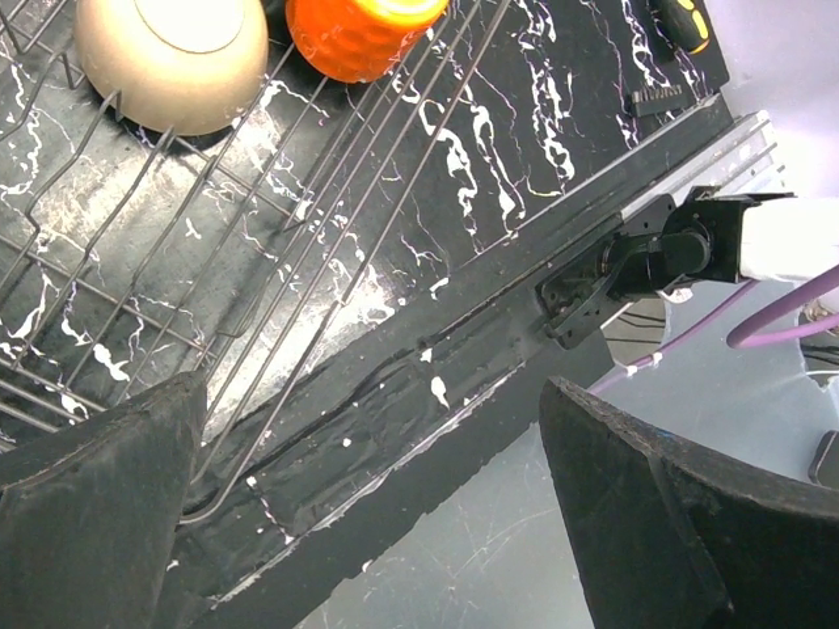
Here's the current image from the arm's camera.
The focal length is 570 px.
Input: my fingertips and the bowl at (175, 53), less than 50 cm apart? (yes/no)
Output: Yes.
